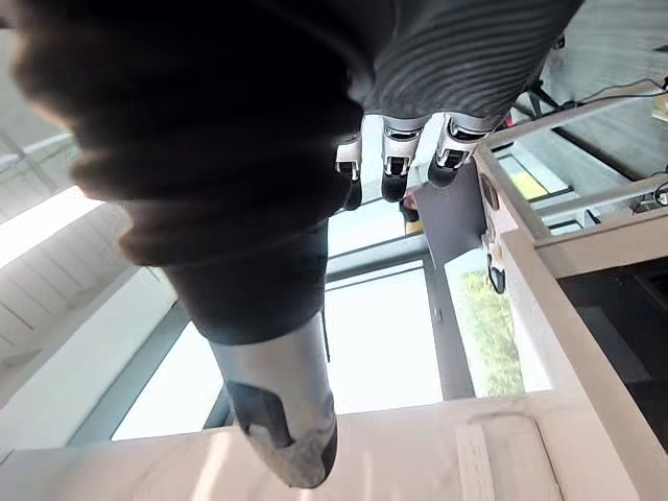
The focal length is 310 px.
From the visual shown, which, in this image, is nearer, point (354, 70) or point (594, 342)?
point (354, 70)

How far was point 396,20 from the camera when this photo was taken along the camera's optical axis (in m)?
0.068

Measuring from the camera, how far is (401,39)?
77 millimetres

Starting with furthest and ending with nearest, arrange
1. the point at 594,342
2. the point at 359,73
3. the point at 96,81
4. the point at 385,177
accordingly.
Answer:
1. the point at 594,342
2. the point at 385,177
3. the point at 359,73
4. the point at 96,81

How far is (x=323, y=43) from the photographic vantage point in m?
0.059

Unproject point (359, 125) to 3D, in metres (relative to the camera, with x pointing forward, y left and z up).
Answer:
(0.074, -0.008, 0.032)

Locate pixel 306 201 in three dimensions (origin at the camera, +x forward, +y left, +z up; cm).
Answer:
(6.3, 0.4, 1.2)

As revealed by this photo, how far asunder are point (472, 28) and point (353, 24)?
36 mm

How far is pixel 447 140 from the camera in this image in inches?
5.66

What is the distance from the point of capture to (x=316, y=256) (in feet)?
0.229

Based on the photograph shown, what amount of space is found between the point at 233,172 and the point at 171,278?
2.4 centimetres

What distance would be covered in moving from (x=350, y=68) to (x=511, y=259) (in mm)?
695

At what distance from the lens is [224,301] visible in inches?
2.42

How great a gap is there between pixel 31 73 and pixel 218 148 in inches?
1.24

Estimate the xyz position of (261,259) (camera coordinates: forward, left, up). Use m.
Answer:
(0.062, 0.013, 0.001)

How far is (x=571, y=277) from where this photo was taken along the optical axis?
1.895 feet

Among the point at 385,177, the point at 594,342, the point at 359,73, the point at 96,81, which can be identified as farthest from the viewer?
the point at 594,342

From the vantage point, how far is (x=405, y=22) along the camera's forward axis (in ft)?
0.234

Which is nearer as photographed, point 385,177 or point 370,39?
point 370,39

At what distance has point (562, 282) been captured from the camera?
0.575m

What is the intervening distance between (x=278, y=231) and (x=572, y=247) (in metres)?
0.761

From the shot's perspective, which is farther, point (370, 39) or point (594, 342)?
point (594, 342)

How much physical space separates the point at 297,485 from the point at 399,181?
0.156 meters
